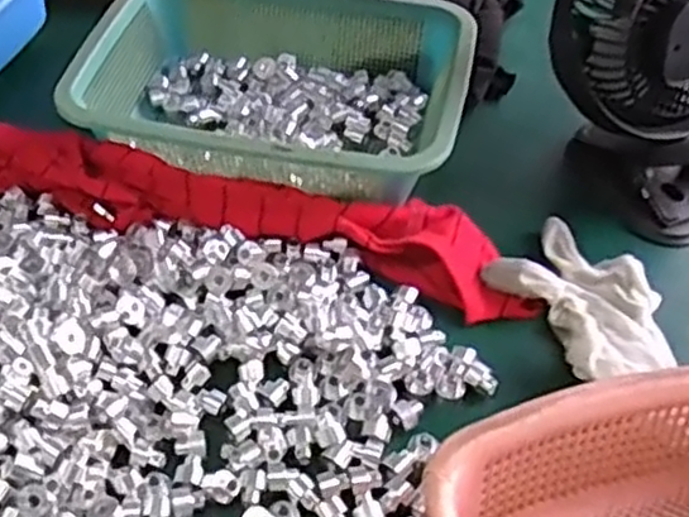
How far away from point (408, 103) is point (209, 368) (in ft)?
0.90

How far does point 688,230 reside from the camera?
609 millimetres

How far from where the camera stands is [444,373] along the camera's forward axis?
51.3 centimetres

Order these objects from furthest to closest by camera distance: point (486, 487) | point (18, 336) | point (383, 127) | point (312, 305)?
1. point (383, 127)
2. point (312, 305)
3. point (18, 336)
4. point (486, 487)

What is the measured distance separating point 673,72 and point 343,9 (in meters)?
0.26

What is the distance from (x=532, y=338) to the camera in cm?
53.9

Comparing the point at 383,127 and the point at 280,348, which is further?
the point at 383,127

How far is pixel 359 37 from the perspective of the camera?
27.25 inches

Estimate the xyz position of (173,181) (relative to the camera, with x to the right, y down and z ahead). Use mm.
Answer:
(-113, -51, 562)

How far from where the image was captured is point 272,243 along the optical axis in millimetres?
571

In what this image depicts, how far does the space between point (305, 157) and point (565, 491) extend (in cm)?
24.5

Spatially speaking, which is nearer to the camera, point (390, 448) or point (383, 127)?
point (390, 448)

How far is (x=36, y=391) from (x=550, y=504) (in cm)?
28.2

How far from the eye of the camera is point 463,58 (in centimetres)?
61.1

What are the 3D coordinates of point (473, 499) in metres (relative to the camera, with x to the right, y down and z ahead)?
(0.062, 0.117, 0.427)

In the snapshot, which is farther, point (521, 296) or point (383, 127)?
point (383, 127)

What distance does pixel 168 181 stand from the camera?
1.846 feet

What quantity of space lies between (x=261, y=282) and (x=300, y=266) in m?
0.03

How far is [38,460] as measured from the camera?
17.56 inches

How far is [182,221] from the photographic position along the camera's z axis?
58.0 centimetres

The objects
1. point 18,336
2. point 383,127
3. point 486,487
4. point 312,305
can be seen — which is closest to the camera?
point 486,487

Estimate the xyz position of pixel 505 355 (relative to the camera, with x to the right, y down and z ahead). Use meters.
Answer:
(0.096, 0.058, 0.528)

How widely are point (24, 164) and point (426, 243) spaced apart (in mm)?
282
